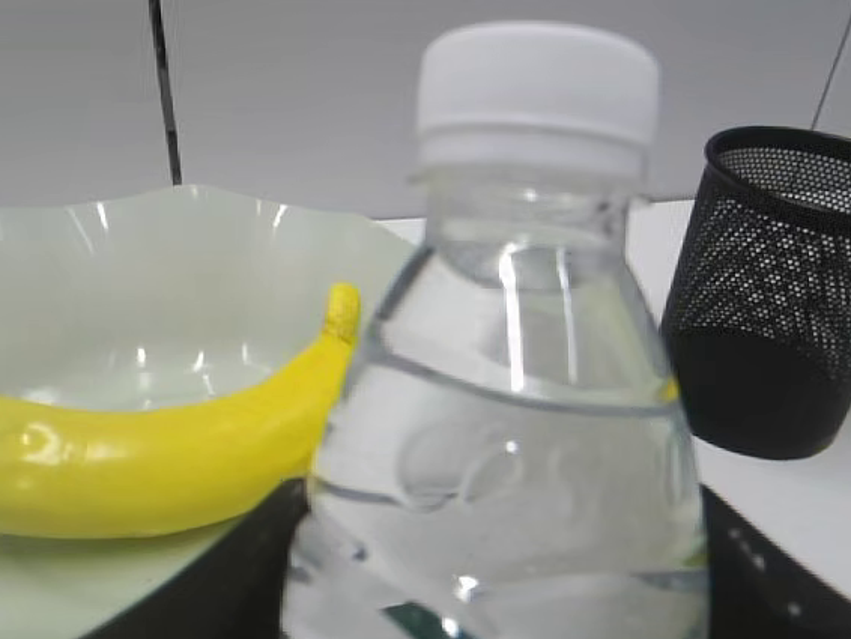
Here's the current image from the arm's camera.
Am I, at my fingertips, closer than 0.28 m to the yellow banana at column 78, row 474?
yep

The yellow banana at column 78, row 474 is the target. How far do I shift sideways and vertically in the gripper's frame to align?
left 0.107 m and down 0.032 m

